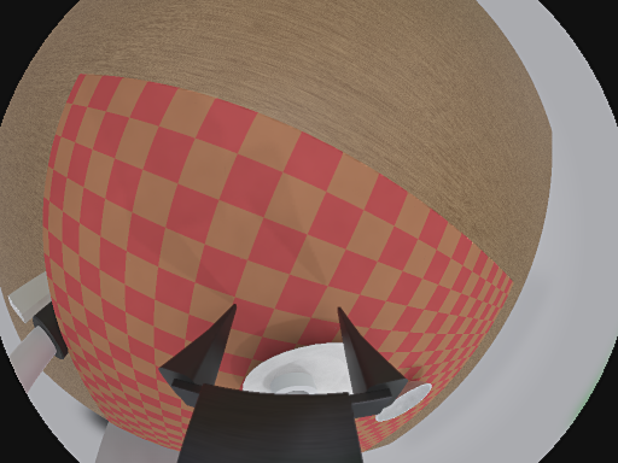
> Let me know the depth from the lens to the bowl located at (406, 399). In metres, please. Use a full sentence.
The bowl located at (406, 399) sits 0.265 metres from the camera.
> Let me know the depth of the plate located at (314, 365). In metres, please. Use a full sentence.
The plate located at (314, 365) sits 0.190 metres from the camera.
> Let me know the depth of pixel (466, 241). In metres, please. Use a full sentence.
Pixel (466, 241) sits 0.205 metres from the camera.
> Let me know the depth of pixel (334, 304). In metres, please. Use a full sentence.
Pixel (334, 304) sits 0.178 metres from the camera.
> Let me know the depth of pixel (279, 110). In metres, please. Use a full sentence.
Pixel (279, 110) sits 0.873 metres from the camera.
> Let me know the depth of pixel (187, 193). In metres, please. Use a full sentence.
Pixel (187, 193) sits 0.129 metres from the camera.
